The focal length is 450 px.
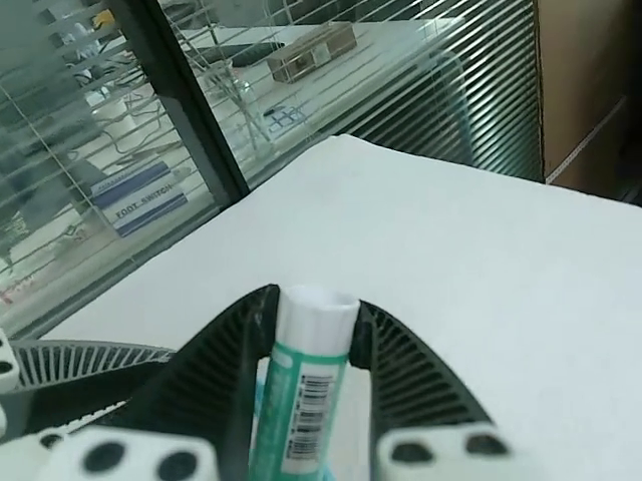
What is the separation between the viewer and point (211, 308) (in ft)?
1.513

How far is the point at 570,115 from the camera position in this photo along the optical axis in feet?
3.549

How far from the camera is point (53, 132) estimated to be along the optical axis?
0.560 m

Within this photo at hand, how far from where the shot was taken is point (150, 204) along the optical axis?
657 millimetres

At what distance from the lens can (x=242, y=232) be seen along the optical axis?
539 millimetres

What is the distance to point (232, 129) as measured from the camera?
683mm

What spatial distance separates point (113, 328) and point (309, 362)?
422mm

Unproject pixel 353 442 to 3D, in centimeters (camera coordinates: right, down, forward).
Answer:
(1.6, 14.4, 32.3)

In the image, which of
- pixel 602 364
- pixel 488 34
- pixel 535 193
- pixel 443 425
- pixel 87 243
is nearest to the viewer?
pixel 443 425

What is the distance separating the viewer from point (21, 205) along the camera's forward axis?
56.7cm

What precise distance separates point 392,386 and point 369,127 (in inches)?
29.74

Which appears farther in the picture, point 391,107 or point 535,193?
point 391,107

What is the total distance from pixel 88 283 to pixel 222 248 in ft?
0.776

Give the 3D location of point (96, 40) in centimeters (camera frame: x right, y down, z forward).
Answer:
(-28.1, -24.1, 54.5)

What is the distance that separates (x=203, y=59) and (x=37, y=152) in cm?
24.1

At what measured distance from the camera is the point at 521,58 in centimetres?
95.1

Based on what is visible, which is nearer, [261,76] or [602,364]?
[602,364]
